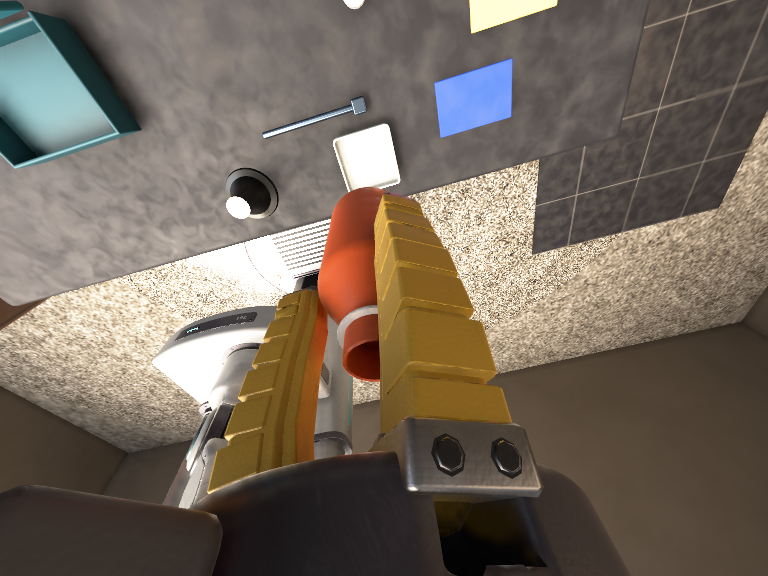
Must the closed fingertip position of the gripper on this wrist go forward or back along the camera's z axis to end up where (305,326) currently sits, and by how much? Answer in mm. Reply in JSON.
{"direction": "back", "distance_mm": 22}

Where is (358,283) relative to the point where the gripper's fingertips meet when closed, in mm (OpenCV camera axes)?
(-5, -1, -28)

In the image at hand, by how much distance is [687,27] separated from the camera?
3.333 ft

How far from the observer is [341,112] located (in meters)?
0.43

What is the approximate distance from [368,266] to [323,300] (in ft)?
0.10

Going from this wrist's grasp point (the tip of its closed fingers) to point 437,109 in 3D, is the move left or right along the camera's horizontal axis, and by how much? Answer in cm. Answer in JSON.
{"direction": "right", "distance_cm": 9.2}

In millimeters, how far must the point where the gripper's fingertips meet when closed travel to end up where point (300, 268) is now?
1151

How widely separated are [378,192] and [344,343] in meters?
0.11

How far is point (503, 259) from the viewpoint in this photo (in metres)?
1.57

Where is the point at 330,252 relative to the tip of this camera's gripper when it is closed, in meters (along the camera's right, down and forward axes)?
(-0.020, -0.016, -0.013)

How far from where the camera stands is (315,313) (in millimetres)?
125

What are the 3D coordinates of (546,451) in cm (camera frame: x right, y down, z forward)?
(104.0, 104.7, 172.9)

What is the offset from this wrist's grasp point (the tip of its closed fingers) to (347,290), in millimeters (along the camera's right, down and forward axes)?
(-10, 2, -27)

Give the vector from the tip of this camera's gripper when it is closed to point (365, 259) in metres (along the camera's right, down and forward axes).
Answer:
(-0.002, -0.012, -0.025)

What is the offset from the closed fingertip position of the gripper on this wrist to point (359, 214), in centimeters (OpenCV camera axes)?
(-0.8, -3.9, 0.5)

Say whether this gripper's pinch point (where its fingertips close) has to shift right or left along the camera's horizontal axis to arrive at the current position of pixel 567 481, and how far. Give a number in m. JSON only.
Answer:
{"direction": "right", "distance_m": 0.036}

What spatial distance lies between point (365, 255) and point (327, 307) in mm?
32

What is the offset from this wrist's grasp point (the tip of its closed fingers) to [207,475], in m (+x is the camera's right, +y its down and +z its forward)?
(-0.179, 0.197, 0.141)

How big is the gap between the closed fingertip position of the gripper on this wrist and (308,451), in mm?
79

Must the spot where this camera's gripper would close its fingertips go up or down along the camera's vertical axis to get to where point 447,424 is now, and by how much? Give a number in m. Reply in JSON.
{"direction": "down", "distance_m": 0.020}
